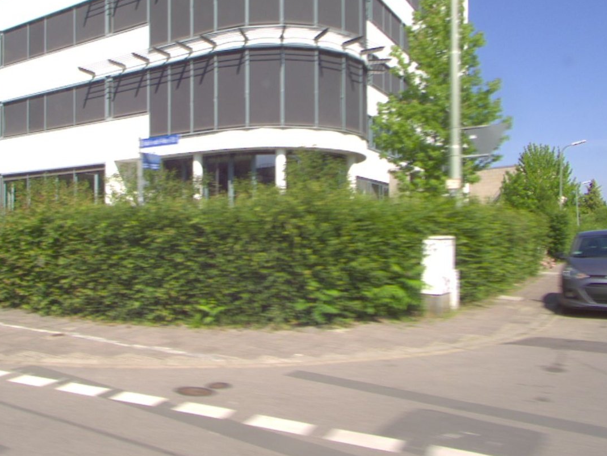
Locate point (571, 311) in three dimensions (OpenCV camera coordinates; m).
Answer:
(4.93, 1.50, 11.39)

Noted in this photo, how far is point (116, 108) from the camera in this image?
778 inches

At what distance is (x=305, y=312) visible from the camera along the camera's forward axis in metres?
9.33

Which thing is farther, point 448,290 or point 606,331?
point 448,290

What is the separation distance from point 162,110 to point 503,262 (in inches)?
466

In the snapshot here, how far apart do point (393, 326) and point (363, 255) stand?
129cm

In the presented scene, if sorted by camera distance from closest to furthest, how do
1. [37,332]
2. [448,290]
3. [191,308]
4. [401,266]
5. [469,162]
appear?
[37,332] → [191,308] → [401,266] → [448,290] → [469,162]

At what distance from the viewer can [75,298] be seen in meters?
9.31

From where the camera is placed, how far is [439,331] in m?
9.13

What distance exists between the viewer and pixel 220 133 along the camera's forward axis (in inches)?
702

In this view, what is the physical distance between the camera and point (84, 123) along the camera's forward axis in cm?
2073

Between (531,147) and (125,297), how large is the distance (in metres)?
72.7

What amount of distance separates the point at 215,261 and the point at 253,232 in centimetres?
75

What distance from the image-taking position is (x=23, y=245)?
969cm

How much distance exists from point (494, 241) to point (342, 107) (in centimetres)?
685

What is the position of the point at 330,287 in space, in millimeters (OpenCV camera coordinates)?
(423, 940, 9425)

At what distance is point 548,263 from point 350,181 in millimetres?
17565

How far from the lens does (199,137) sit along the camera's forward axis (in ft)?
59.5

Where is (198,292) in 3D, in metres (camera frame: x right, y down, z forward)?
(-1.71, 1.01, 8.94)

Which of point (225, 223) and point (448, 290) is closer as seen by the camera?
point (225, 223)

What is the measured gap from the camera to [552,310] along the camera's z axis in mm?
11549

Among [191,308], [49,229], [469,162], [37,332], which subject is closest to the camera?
[37,332]
